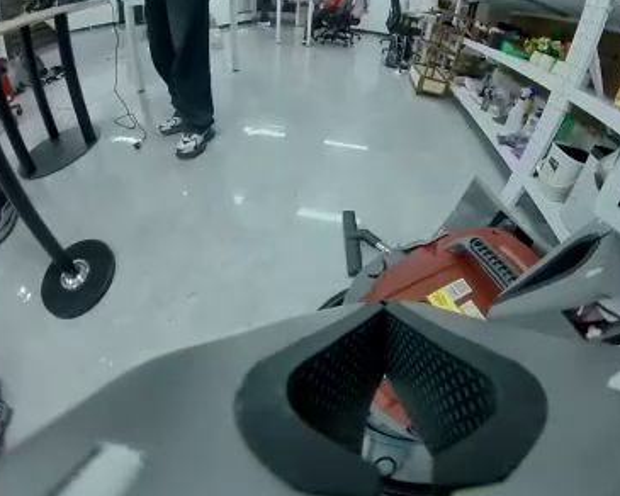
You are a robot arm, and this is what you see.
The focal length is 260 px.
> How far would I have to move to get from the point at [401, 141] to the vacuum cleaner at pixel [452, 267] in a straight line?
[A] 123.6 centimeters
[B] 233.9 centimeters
[A] 123.6 centimeters
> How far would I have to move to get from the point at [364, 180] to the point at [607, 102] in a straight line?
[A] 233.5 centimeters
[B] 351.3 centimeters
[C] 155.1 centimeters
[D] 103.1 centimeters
[D] 103.1 centimeters
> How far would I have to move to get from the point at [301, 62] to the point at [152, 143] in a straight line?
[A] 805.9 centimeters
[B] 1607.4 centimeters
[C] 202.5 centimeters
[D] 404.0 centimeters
[C] 202.5 centimeters
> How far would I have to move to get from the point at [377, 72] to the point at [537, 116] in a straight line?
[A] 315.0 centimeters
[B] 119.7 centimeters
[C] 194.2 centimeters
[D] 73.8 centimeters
[C] 194.2 centimeters
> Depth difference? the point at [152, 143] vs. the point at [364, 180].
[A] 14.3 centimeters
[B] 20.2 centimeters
[B] 20.2 centimeters
